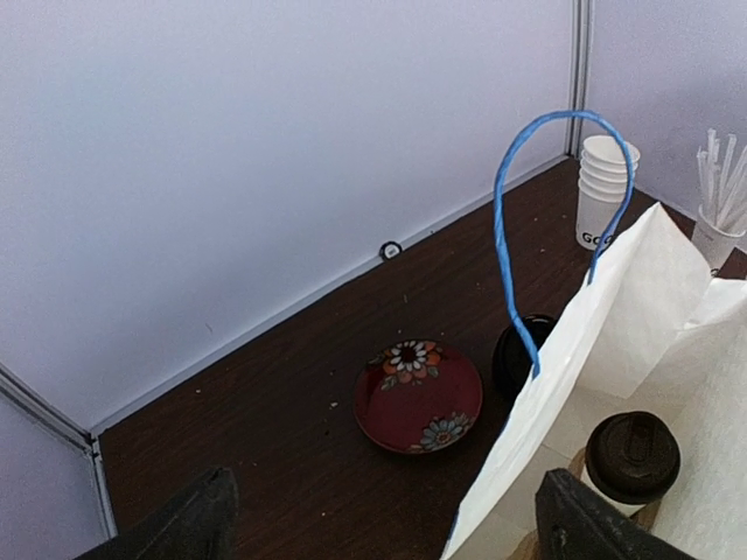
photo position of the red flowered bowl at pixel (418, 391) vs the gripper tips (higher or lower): Higher.
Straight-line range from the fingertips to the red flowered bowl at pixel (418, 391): 38.7 cm.
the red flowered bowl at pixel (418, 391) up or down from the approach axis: Down.
